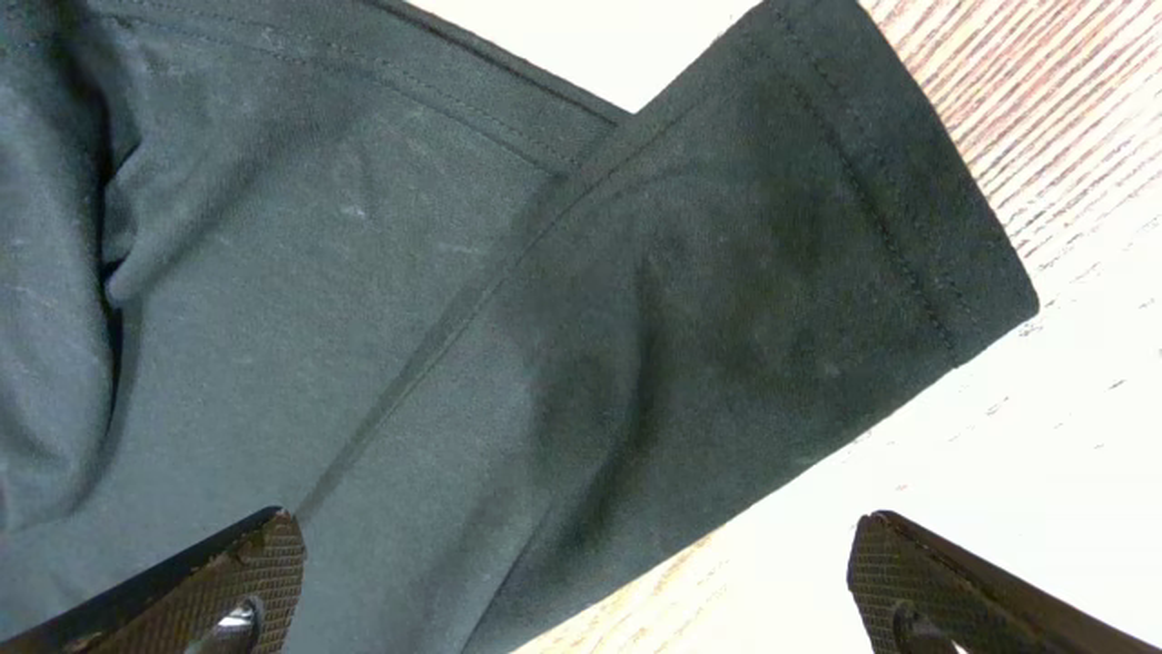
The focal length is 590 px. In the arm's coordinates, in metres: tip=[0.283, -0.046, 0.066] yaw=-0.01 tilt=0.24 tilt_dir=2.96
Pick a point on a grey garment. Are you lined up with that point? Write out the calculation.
Grey garment: pixel (454, 309)
Where the gripper would land: (641, 350)
Offset right in the picture: about -0.055 m
Offset up in the picture: about 0.006 m
Picture right, in the arm's axes = (cos(yaw), sin(yaw)) = (cos(-0.01), sin(-0.01)) = (1.000, -0.010)
Picture up, in the arm's axes = (-sin(yaw), cos(yaw)) = (0.010, 1.000)
Move = offset right * picture right + offset up * picture up = -0.055 * (1.000, -0.010) + 0.006 * (0.010, 1.000) = (-0.055, 0.007) m
Goal = tip + move = (0.283, -0.046) + (-0.055, 0.007) = (0.228, -0.039) m
Distance to move = sqrt((-0.055)^2 + 0.007^2) = 0.055 m
Lined up (within 0.02 m)? 0.055 >= 0.02, so no
